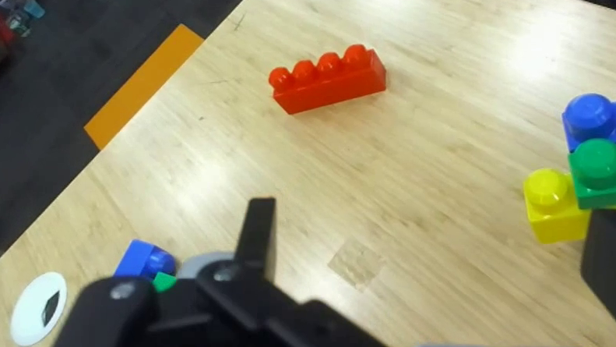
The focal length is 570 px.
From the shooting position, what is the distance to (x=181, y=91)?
33.11 inches

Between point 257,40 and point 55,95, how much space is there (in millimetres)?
2399

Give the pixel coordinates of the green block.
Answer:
(165,281)

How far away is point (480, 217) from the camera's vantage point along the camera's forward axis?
1.701 ft

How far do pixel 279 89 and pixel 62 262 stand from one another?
38.5 cm

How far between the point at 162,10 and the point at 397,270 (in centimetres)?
253.1

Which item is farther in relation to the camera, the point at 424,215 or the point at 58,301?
the point at 58,301

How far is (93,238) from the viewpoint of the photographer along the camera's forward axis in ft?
2.552

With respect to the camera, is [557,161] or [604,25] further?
[604,25]

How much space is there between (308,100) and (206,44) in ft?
0.882

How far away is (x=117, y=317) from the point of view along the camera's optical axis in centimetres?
10.1

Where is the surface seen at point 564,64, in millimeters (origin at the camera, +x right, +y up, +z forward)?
(252, 107, 548)

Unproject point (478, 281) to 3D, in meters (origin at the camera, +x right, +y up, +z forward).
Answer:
(0.148, -0.093, 0.492)

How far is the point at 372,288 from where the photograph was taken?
0.538 meters

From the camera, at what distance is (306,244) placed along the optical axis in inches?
23.62

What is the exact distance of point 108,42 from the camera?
9.435ft

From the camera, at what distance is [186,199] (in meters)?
0.724

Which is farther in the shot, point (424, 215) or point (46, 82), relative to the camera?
point (46, 82)
